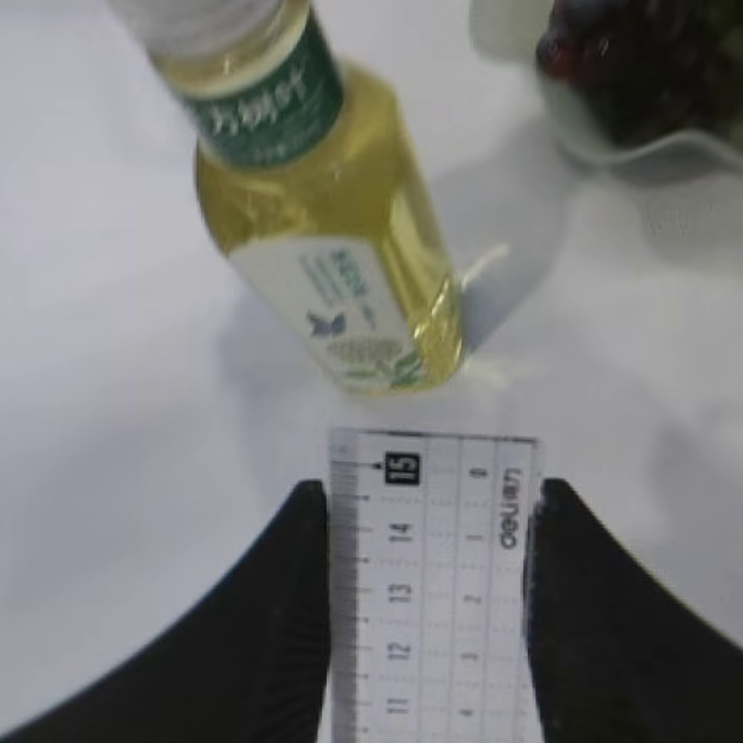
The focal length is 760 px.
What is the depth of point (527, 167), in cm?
35.9
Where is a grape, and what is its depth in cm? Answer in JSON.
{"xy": [680, 53], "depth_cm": 30.1}
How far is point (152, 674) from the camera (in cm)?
7.0
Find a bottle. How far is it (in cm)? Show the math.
Position in the image: (325, 249)
Endpoints: (204, 222), (406, 135)
Size in pixels = √((406 - 204)² + (222 - 135)²) = 220 px
Real size ≈ 6.3 cm
Depth = focal length · real size / size in pixels = 760 · 6.3 / 220 = 21.8 cm
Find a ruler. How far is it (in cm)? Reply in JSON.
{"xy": [432, 588], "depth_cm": 11.1}
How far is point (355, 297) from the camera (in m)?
0.243
